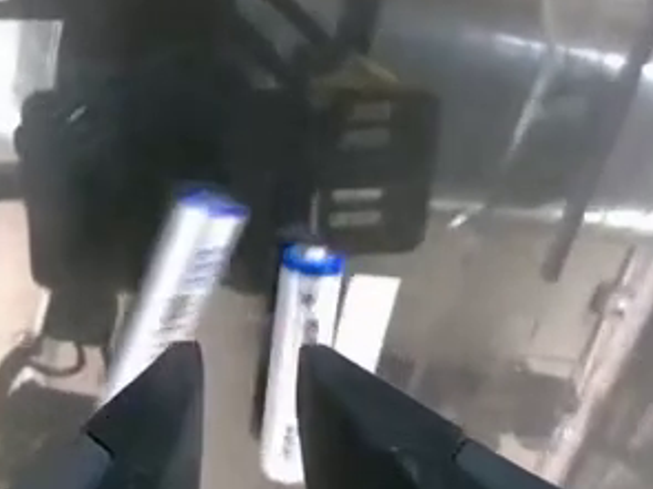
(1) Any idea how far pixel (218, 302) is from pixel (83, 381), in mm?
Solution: ~30 millimetres.
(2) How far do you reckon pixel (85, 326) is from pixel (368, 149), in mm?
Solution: ~61 millimetres.
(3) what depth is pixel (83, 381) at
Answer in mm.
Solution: ~131 millimetres.
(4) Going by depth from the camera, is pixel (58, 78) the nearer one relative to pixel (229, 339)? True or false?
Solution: True.
